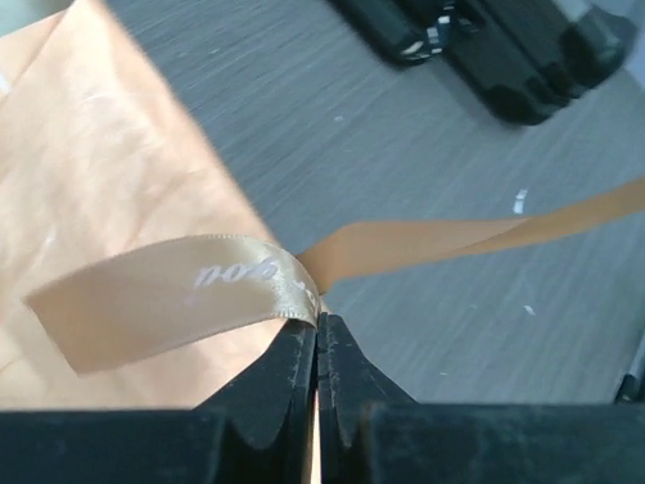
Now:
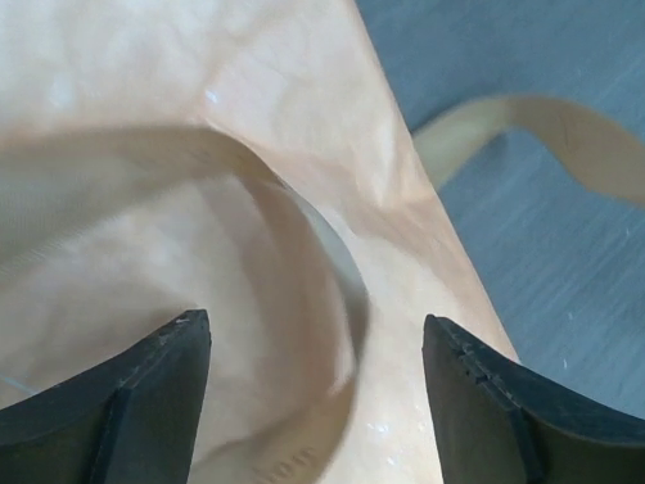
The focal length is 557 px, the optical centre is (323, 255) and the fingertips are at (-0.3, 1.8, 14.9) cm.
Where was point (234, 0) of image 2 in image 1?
[150, 179]
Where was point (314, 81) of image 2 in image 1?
[207, 219]
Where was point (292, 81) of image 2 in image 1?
[193, 219]
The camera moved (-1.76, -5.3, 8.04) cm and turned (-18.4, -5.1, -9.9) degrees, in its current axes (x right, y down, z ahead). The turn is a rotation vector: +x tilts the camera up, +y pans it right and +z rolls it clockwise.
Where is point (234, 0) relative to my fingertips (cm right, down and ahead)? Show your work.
In image 1: (150, 179)
Lens distortion: small
Corrected for the turn = (150, 179) rotated by (18.4, 5.1, 9.9) degrees = (220, -42)
Parallax in y = -42 - 0 = -42 px
Pixels from centre = -42 - 255 = -297 px
Depth = (focal length · move down - pixels from centre · move ahead) / parallax = (557 · (-5.3) - (-297) · 8.04) / (-42) = (-2952.1 - (-2387.88)) / (-42) = -564.22 / (-42) = 13.4 cm
Right of the camera = (x - centre x) · depth / focal length = (234 - 323) · 13.4 / 557 = -2.1 cm
Down from the camera = (y - centre y) · depth / focal length = (0 - 255) · 13.4 / 557 = -6.1 cm
Offset = (right, down, depth) - fingertips = (-2.1, -6.1, 13.4) - (-0.3, 1.8, 14.9) = (-1.8, -7.9, -1.5) cm
Would closing now pinch that exact spot? no
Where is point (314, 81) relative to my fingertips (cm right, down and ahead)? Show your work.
In image 1: (207, 219)
Lens distortion: small
Corrected for the turn = (207, 219) rotated by (18.4, 5.1, 9.9) degrees = (275, 14)
Parallax in y = 14 - 81 = -67 px
Pixels from centre = 14 - 255 = -241 px
Depth = (focal length · move down - pixels from centre · move ahead) / parallax = (557 · (-5.3) - (-241) · 8.04) / (-67) = (-2952.1 - (-1937.64)) / (-67) = -1014.46 / (-67) = 15.1 cm
Right of the camera = (x - centre x) · depth / focal length = (314 - 323) · 15.1 / 557 = -0.2 cm
Down from the camera = (y - centre y) · depth / focal length = (81 - 255) · 15.1 / 557 = -4.7 cm
Offset = (right, down, depth) - fingertips = (-0.2, -4.7, 15.1) - (-0.3, 1.8, 14.9) = (0.1, -6.5, 0.2) cm
Would closing now pinch that exact spot? no
